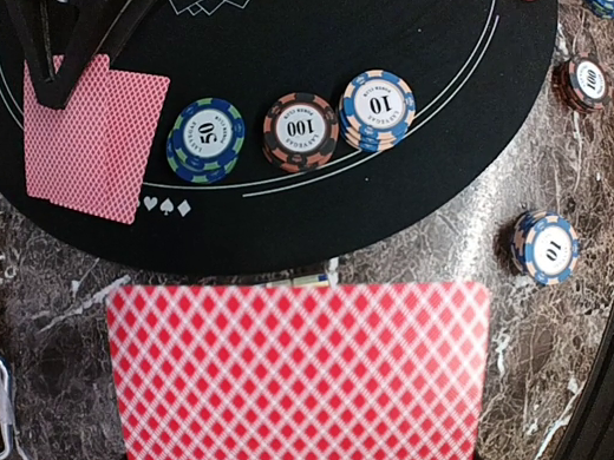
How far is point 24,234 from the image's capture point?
0.229 metres

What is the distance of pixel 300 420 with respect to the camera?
0.061 meters

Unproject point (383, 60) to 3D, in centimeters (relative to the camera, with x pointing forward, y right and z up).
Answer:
(22.3, 4.6, 10.0)

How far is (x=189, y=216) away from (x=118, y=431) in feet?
0.517

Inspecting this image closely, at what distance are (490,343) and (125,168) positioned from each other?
24.4 cm

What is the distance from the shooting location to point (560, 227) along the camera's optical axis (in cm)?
20.4

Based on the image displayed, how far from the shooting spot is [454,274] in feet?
0.749

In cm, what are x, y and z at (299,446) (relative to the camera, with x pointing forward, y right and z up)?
(6.1, -0.1, -3.6)

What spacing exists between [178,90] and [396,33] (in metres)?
0.135

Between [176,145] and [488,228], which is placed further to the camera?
[488,228]

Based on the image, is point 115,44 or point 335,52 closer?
point 115,44

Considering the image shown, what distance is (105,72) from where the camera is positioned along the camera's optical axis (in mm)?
198

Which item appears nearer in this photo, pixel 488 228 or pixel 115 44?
pixel 115 44

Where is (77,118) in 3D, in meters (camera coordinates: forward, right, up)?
(0.206, -0.135, 0.066)

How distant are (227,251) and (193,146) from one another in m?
0.062

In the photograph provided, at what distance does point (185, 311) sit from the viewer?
0.199 ft

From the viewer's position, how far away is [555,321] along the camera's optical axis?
0.229 meters

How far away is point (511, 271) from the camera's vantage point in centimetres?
22.8

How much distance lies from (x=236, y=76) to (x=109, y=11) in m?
0.096

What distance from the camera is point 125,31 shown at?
7.30 inches

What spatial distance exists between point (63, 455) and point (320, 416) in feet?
0.949
